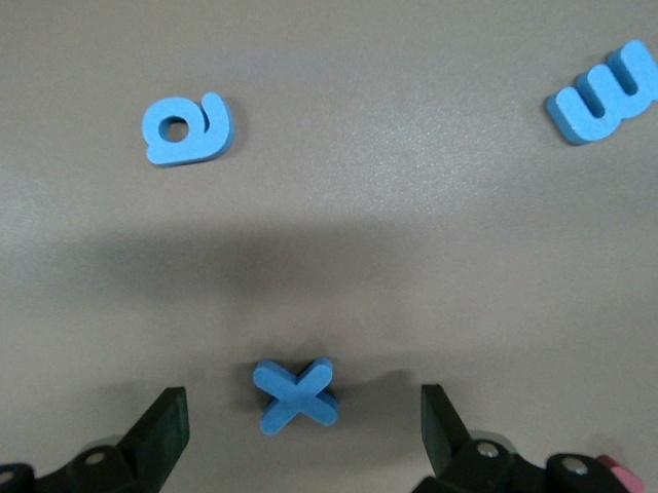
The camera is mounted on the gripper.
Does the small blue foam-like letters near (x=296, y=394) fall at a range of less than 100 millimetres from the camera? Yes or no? no
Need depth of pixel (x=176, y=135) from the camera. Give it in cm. 15.4
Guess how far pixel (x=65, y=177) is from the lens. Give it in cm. 15.6
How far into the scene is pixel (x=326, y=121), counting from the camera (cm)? 15.3
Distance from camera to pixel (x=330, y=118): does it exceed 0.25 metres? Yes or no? no
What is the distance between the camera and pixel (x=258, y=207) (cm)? 15.7
